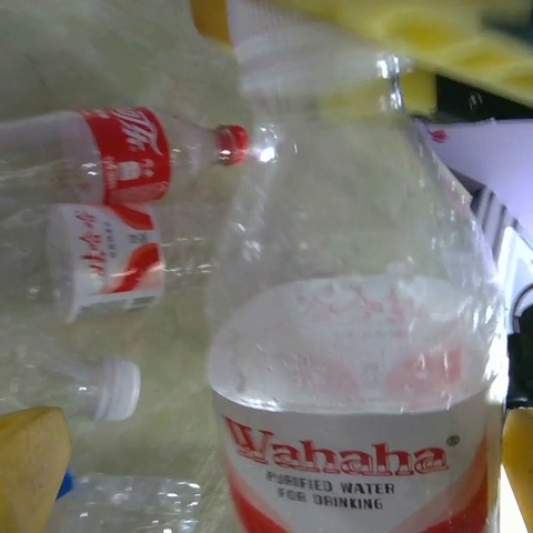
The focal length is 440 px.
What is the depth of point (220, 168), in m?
0.374
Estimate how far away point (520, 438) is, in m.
0.085
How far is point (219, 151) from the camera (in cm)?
34.0
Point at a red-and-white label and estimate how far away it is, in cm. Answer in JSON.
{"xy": [129, 136], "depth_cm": 26.0}
